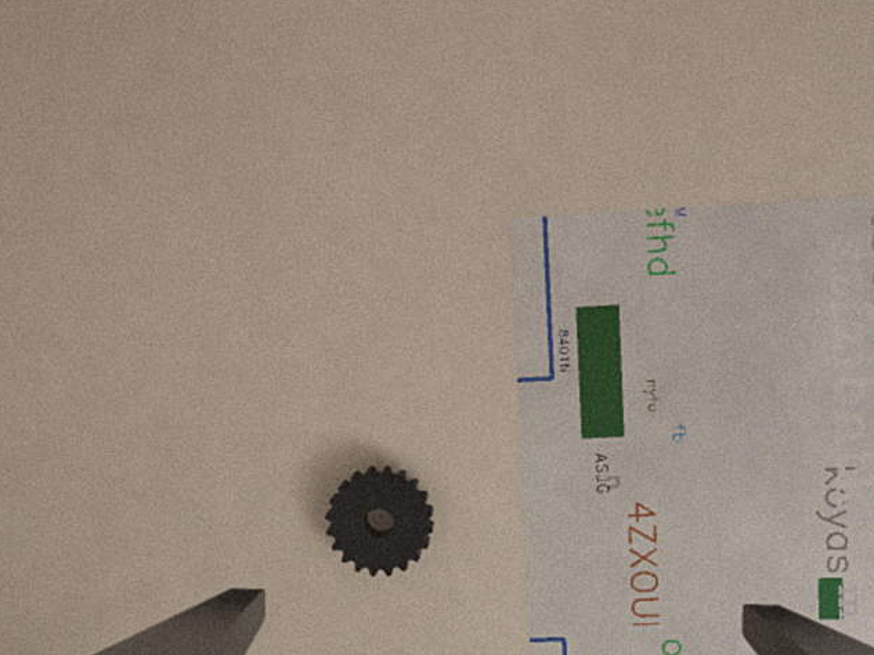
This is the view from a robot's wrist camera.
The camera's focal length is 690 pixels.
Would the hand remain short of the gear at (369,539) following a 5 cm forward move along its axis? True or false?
True
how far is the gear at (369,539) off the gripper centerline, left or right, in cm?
It comes to 4.3 cm left.
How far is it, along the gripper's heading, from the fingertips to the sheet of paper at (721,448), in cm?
Around 12.7 cm forward.
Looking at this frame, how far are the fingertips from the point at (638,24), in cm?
The gap is 22.2 cm.
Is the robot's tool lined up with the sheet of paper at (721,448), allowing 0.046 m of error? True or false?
False
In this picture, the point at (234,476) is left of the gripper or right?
Left, judging by the image.
